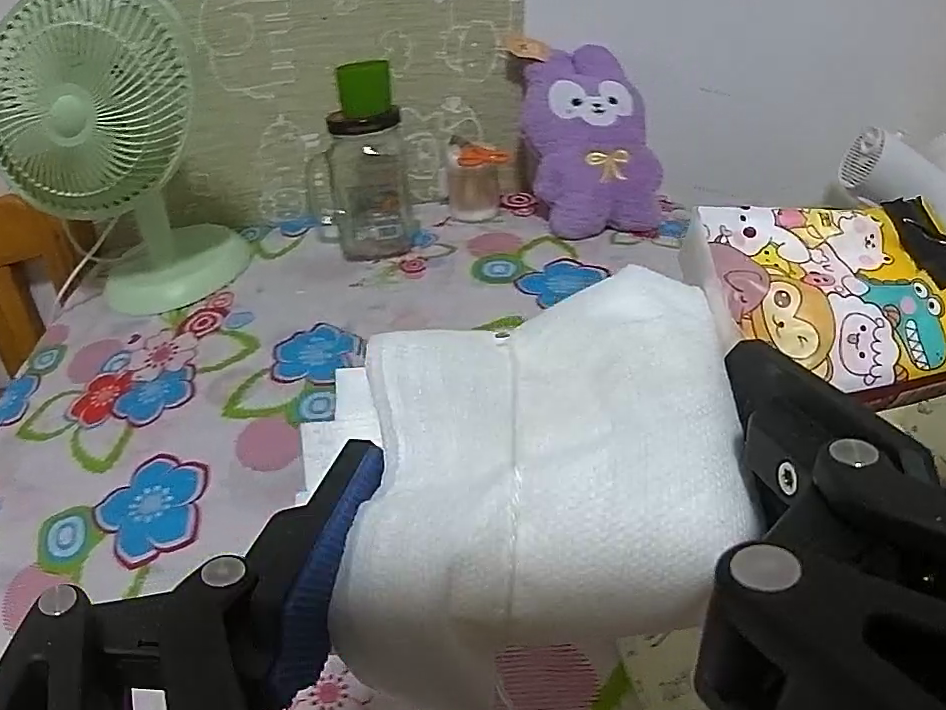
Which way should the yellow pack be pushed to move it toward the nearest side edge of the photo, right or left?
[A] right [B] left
[A]
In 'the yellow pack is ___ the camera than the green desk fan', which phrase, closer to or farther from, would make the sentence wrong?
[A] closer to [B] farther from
[B]
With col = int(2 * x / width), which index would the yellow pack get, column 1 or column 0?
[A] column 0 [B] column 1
[B]
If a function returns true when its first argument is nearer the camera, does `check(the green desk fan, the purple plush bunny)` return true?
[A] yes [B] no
[A]
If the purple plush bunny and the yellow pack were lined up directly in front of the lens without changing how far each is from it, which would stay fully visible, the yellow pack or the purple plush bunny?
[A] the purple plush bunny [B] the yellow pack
[B]
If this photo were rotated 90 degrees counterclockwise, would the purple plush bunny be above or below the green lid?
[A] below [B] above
[B]
